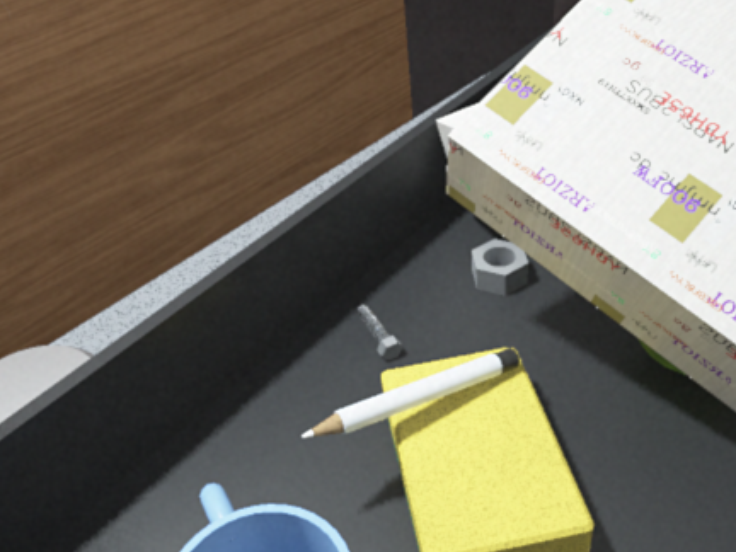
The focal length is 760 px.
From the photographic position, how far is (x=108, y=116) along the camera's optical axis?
73.0 centimetres

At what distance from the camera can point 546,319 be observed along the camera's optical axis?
0.453 meters

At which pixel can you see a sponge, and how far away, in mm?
[486, 481], 337 mm

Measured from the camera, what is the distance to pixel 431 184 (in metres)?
0.529

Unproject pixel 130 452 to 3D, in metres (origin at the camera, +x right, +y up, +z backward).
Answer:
(-0.122, -0.091, -0.392)

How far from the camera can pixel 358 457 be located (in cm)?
39.0

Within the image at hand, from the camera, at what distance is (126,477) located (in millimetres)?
396

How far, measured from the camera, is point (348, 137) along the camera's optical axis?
3.233 ft

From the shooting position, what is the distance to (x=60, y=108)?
2.272ft

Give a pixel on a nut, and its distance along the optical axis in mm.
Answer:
[500,276], 465 mm

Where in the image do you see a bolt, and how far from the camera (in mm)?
[380,334], 444 mm

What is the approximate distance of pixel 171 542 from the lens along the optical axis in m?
0.363
